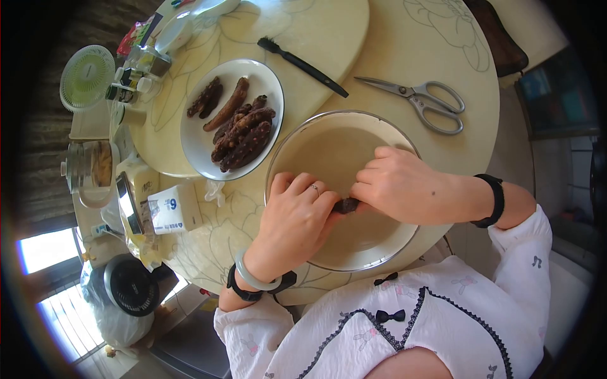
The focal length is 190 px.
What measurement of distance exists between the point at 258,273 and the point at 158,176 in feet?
1.217

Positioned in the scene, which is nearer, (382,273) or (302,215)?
(302,215)

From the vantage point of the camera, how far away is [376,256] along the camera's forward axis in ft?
0.782

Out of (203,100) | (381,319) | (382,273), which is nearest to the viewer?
(381,319)

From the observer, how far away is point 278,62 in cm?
26.2

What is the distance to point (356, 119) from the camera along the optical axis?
22.1 cm

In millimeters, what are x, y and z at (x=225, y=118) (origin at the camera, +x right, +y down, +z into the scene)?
(-127, -102, 258)

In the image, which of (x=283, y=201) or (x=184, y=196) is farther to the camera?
(x=184, y=196)

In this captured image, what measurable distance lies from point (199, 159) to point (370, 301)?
1.091ft

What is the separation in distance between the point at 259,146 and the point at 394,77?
0.820ft

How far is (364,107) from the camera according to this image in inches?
11.48

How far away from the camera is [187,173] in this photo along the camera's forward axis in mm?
319

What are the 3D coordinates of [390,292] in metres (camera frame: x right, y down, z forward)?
(0.114, 0.153, 0.232)

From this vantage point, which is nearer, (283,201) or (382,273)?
(283,201)

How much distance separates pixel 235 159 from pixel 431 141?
310mm

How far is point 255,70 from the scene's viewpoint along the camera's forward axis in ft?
0.817

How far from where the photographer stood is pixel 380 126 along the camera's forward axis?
0.220 meters

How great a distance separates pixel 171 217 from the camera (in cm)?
30.9

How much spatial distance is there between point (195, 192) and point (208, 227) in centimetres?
7.8

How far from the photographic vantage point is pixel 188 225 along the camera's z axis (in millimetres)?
317

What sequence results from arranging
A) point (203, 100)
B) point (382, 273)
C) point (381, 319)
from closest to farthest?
1. point (381, 319)
2. point (203, 100)
3. point (382, 273)

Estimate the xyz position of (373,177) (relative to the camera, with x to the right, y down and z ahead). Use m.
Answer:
(0.070, -0.010, 0.207)

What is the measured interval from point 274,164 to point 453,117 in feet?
1.008
